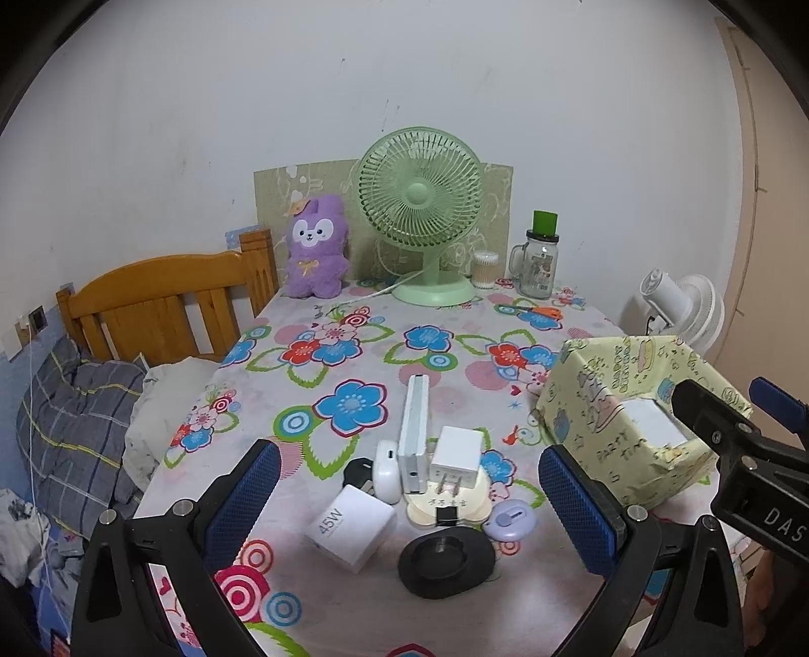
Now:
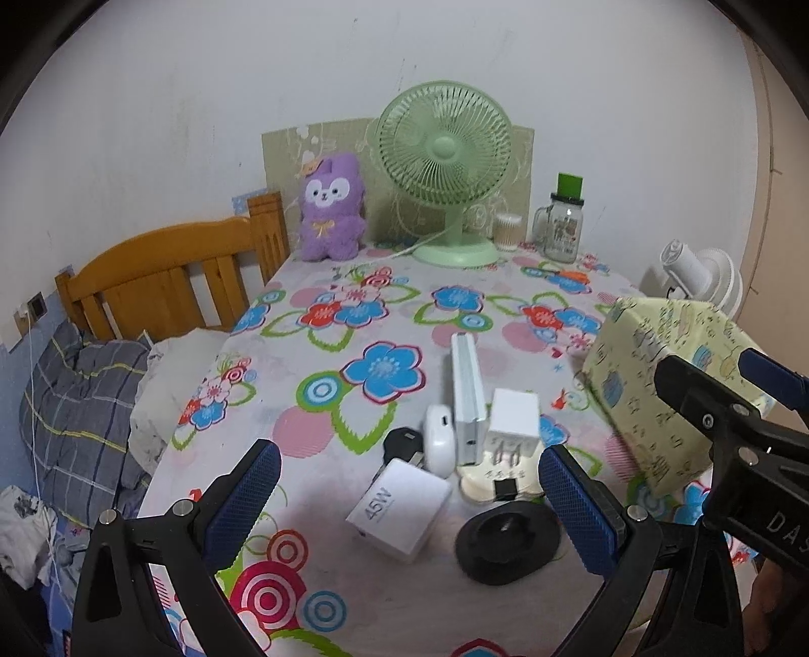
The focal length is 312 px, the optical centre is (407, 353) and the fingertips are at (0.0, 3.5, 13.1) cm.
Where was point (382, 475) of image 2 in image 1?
[337, 498]
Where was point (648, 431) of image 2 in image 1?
[590, 466]
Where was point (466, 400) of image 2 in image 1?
[410, 437]
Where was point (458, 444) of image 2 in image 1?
[402, 475]
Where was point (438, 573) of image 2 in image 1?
[381, 584]
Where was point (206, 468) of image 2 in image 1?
[192, 486]
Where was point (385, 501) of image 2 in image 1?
[336, 519]
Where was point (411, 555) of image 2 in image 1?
[356, 567]
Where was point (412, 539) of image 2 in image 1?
[357, 553]
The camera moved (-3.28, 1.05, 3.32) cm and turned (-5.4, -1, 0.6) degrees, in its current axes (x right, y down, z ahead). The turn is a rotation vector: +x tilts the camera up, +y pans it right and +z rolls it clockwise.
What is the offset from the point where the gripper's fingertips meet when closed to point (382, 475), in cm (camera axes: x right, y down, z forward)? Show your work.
Same point in image 1: (337, 498)
Lens distortion: too large to triangulate
Depth ≈ 18.9 cm
Right of the camera ≈ -1.6 cm
Down from the camera ≈ 7.8 cm
From the fingertips = (right, down, depth) - fingertips = (-1.6, 7.8, 18.9) - (0.0, 3.5, 13.1) = (-1.6, 4.3, 5.8) cm
If I closed now, would that point be between the fingertips? no
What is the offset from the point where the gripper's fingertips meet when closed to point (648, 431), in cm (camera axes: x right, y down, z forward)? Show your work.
Same point in image 1: (590, 466)
Lens distortion: too large to triangulate
Depth ≈ 18.3 cm
Right of the camera ≈ 18.7 cm
Down from the camera ≈ 6.1 cm
From the fingertips = (right, down, depth) - fingertips = (18.7, 6.1, 18.3) - (0.0, 3.5, 13.1) = (18.7, 2.6, 5.2) cm
If I closed now, would that point be between the fingertips? no
